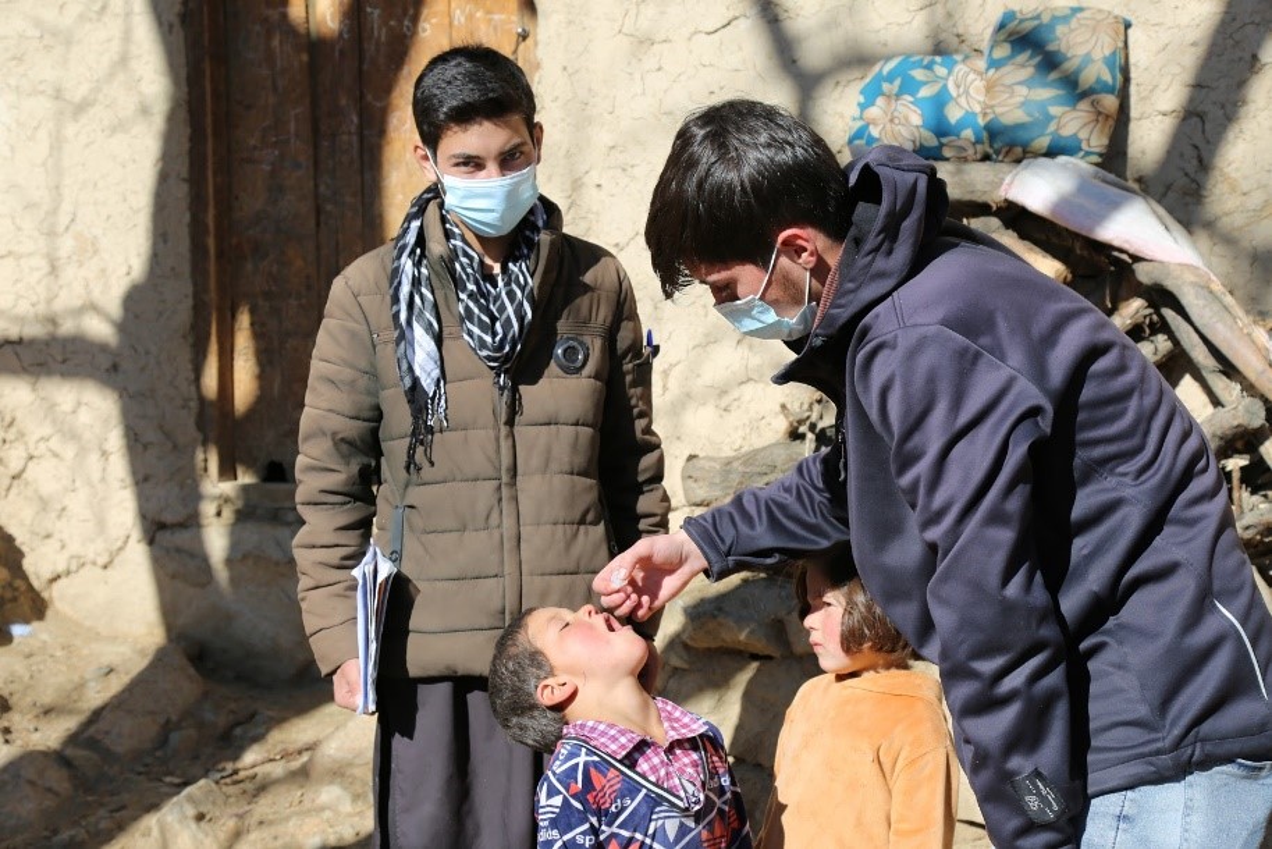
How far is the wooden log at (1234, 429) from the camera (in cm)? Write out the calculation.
Edges: (1207, 439), (1263, 405)
True size: about 16.1 cm
Size in pixels = sqrt((1263 - 1207)^2 + (439 - 405)^2) = 66 px
Focal length: about 1420 px
Depth = focal length * true size / size in pixels = 1420 * 16.1 / 66 = 346.4 cm
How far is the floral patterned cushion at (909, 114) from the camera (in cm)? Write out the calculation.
Edges: (847, 139), (987, 140)
True size: about 38.7 cm
Size in pixels = sqrt((987 - 847)^2 + (140 - 139)^2) = 140 px
Depth = focal length * true size / size in pixels = 1420 * 38.7 / 140 = 392.5 cm
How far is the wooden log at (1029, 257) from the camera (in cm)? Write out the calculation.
Edges: (995, 232), (1071, 280)
True size: about 23.7 cm
Size in pixels = sqrt((1071 - 995)^2 + (280 - 232)^2) = 90 px
Depth = focal length * true size / size in pixels = 1420 * 23.7 / 90 = 373.9 cm
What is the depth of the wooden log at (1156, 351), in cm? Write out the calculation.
Edges: (1144, 338), (1164, 362)
True size: about 8.0 cm
Size in pixels = sqrt((1164 - 1144)^2 + (362 - 338)^2) = 31 px
Depth = focal length * true size / size in pixels = 1420 * 8.0 / 31 = 366.5 cm
